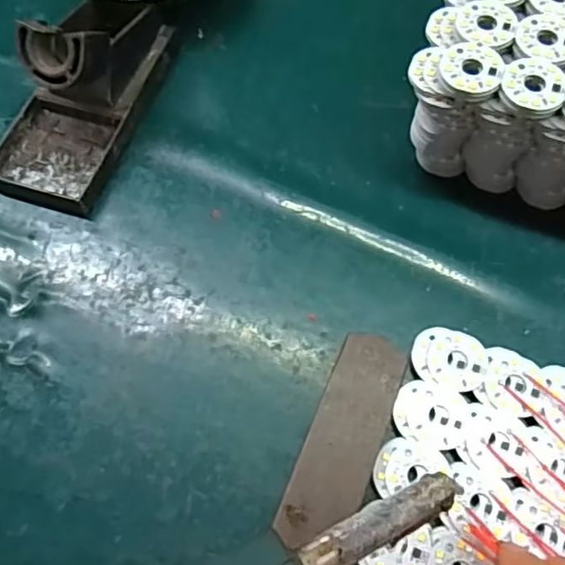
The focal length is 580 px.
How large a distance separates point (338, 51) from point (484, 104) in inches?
5.84

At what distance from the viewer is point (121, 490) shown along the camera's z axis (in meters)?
0.298

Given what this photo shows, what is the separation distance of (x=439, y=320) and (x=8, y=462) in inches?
9.33

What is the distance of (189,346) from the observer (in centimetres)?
32.4

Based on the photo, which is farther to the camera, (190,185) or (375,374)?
(190,185)

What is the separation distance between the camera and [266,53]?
1.313ft

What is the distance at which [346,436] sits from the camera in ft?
0.943

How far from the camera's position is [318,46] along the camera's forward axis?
0.401 m

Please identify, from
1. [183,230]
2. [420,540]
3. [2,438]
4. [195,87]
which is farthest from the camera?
[195,87]

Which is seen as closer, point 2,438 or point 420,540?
point 420,540

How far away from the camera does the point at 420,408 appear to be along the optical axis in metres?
0.297

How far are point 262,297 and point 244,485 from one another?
9.9cm

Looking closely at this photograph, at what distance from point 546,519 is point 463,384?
70mm

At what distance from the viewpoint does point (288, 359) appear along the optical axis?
12.51 inches

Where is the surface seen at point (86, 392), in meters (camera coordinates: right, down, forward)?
(-0.104, 0.058, 0.318)

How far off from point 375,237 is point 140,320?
143 millimetres

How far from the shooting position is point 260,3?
17.66 inches

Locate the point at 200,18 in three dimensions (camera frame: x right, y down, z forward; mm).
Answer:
(-60, -192, 412)

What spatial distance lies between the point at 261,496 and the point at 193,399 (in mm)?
60

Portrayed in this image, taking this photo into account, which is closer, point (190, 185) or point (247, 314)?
point (247, 314)

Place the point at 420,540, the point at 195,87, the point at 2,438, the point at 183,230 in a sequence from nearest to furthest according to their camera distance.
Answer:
the point at 420,540, the point at 2,438, the point at 183,230, the point at 195,87

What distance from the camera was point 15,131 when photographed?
0.374 meters

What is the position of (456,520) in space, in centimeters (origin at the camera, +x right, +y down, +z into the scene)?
(8.1, 11.1, 27.6)
